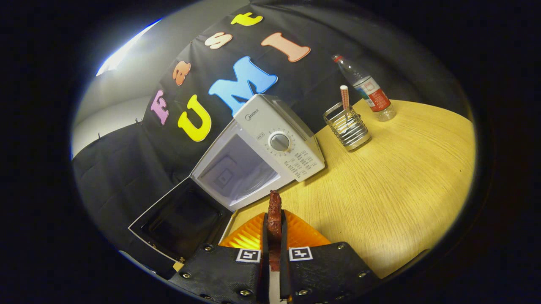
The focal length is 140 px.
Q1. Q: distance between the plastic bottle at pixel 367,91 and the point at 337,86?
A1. It's about 0.391 meters.

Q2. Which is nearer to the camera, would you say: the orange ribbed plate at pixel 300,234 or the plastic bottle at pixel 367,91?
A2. It's the orange ribbed plate.

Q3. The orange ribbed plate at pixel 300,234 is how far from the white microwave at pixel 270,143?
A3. Roughly 0.218 meters.

